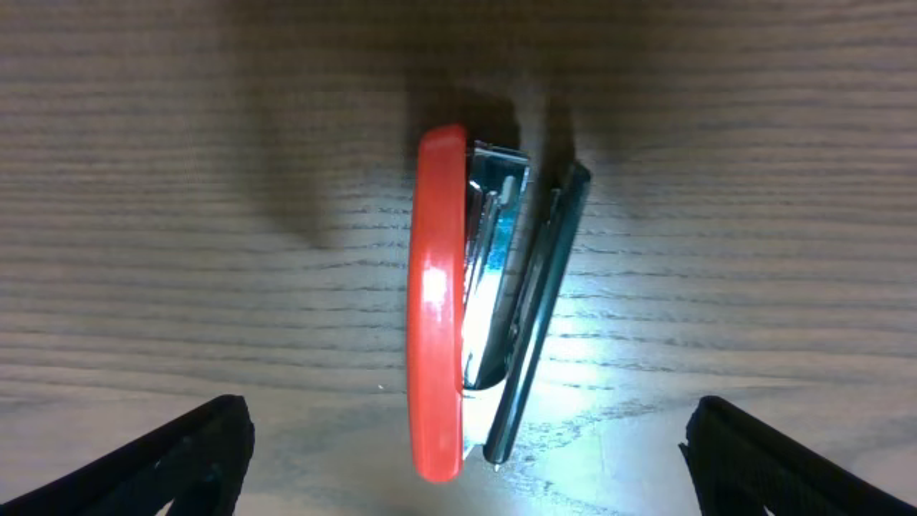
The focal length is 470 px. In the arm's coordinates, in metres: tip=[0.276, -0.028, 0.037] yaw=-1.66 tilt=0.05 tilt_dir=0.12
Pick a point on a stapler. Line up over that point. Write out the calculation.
Stapler: at (479, 320)
Going straight down, the gripper lands at: (460, 345)
Error right in the picture ≈ 0.004 m
Error up in the picture ≈ 0.006 m
Picture right, in the arm's axes = (cos(yaw), sin(yaw)) = (cos(-1.66), sin(-1.66)) = (-0.089, -0.996)
Picture up, in the arm's axes = (-sin(yaw), cos(yaw)) = (0.996, -0.089)
Move = error right × picture right + error up × picture up = 0.004 × (-0.089, -0.996) + 0.006 × (0.996, -0.089) = (0.006, -0.005) m
Target = tip + move = (0.276, -0.028) + (0.006, -0.005) = (0.282, -0.033) m
Distance to move = √(0.006² + (-0.005)²) = 0.008 m
Lined up to begin with (within 0.02 m)? 0.008 < 0.02, so yes
